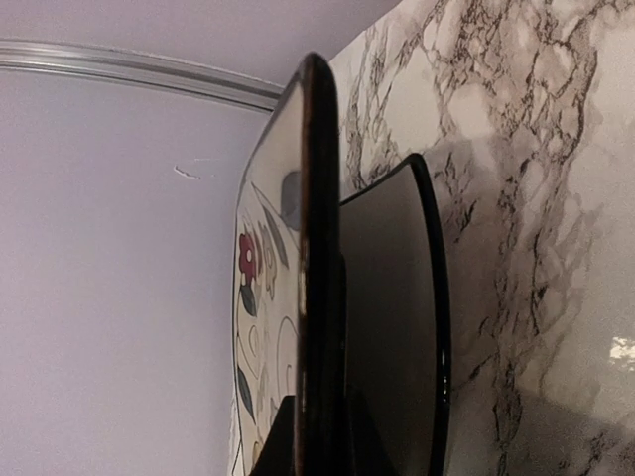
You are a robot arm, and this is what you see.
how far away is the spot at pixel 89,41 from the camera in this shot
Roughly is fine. Close to 29 centimeters.
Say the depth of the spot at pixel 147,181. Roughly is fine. Close to 36 centimeters.
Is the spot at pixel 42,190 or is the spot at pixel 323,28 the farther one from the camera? It's the spot at pixel 42,190.
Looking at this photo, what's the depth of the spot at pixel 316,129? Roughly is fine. 6 centimeters or so.
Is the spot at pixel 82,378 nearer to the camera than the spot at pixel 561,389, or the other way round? It's the spot at pixel 561,389.
